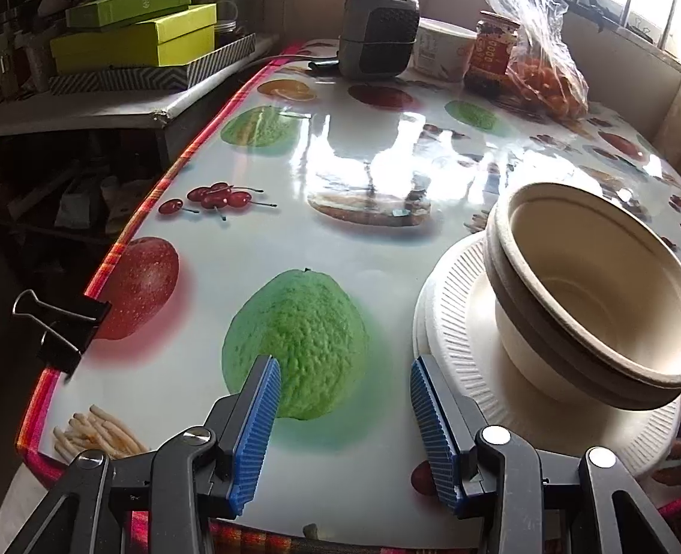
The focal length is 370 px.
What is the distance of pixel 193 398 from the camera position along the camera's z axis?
0.159m

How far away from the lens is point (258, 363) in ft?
0.377

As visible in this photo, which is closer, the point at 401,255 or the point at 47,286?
the point at 401,255

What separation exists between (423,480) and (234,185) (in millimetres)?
234

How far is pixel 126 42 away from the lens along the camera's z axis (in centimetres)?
37.4

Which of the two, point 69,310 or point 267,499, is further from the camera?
point 69,310

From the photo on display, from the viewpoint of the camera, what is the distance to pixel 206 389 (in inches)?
6.40

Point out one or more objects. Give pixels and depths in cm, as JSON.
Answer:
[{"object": "stacked white plates", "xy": [455, 348], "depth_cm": 15.8}, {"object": "worktop", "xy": [362, 169], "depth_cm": 29.8}, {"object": "nested bowls", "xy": [599, 307], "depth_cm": 17.5}]

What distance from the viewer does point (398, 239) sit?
244mm

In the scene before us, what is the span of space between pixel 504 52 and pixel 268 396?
56.3 centimetres

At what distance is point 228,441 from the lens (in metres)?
0.075

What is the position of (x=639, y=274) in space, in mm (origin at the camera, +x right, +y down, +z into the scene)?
(170, -1, 159)

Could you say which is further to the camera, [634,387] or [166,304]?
[166,304]

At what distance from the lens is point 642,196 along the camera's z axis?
354 millimetres

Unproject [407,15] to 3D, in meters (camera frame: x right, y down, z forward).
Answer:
(0.090, -0.349, 0.398)

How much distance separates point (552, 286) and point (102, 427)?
246 mm

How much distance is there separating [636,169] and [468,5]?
1.600ft

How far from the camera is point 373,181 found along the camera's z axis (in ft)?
0.943
